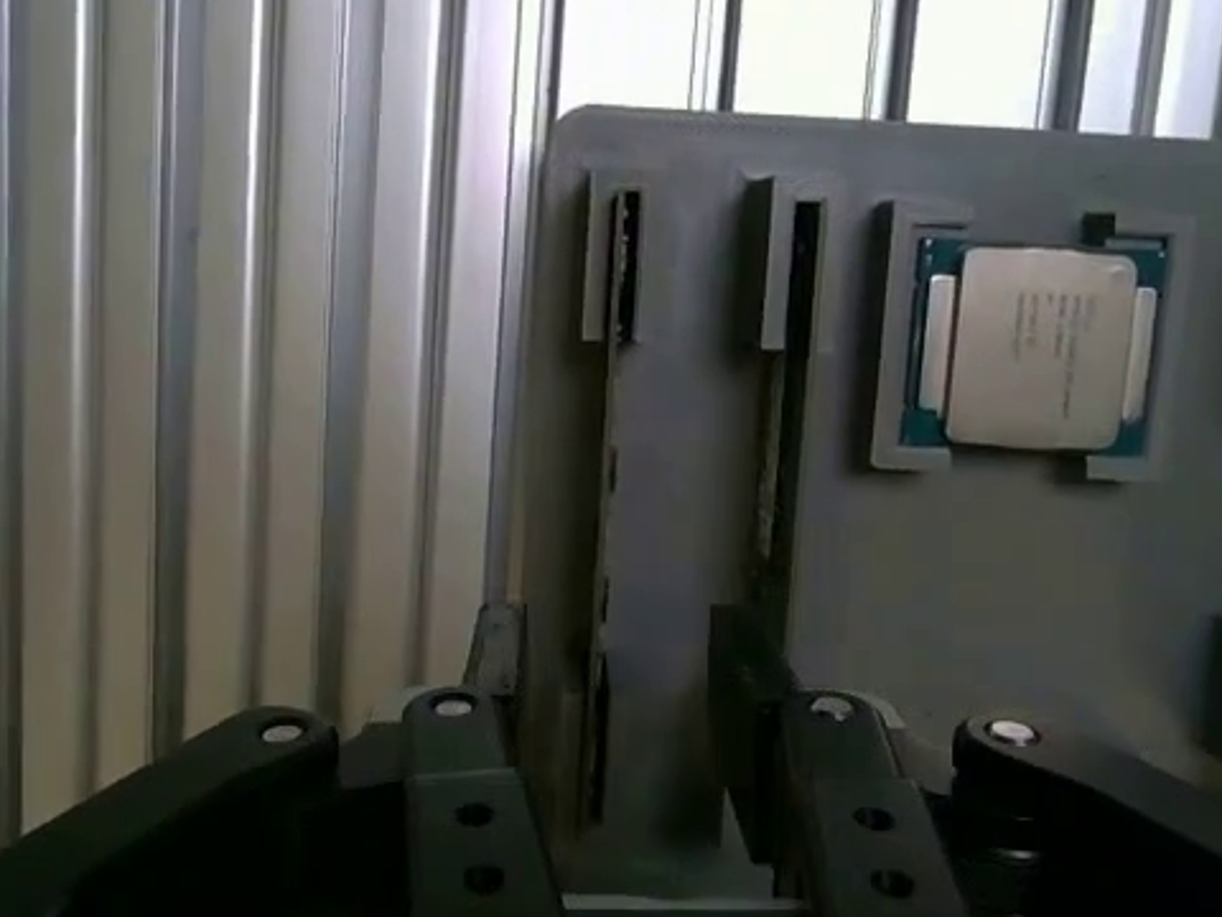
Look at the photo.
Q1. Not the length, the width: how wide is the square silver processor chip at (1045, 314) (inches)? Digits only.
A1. 1.4

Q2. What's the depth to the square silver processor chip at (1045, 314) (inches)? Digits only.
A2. 8.2

